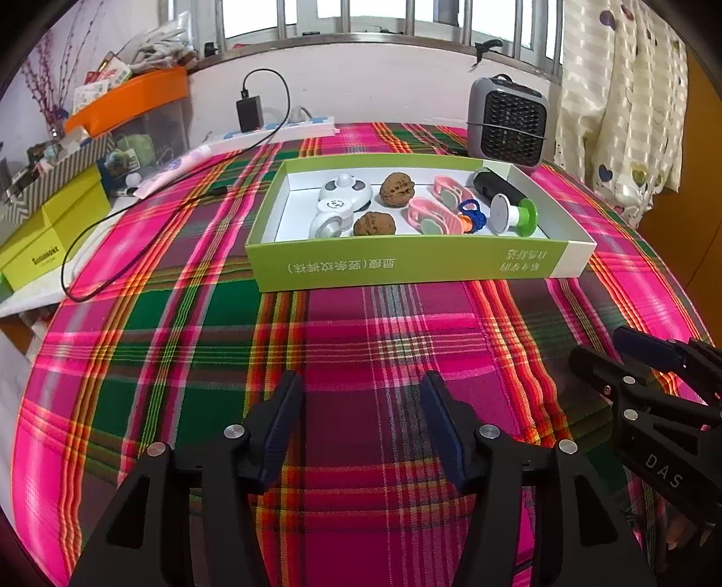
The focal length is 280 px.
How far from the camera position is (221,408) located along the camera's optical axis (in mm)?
116

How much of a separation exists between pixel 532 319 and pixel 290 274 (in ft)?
0.487

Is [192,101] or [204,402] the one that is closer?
[204,402]

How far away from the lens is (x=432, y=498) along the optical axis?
90 mm

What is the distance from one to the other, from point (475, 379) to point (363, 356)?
58 millimetres

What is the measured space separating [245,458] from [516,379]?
127 mm

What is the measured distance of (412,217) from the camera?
8.15 inches

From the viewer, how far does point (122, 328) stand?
0.146 m

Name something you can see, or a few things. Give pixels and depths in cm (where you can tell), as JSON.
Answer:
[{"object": "blue cord", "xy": [471, 214]}, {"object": "spool", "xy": [515, 214], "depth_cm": 18.6}, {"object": "plaid-covered bench", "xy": [181, 339], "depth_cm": 14.2}]

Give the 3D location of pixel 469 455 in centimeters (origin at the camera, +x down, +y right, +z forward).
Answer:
(4.2, 3.1, 6.7)

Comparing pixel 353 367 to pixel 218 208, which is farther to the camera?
pixel 218 208

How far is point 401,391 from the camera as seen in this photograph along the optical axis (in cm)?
12.3

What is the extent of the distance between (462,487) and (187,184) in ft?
1.401

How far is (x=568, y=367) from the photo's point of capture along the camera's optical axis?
0.411 feet

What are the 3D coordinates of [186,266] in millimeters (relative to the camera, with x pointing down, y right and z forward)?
(-32, -138, 187)

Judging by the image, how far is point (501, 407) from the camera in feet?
0.376

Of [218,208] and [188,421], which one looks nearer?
[188,421]

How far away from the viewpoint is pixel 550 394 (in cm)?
11.6
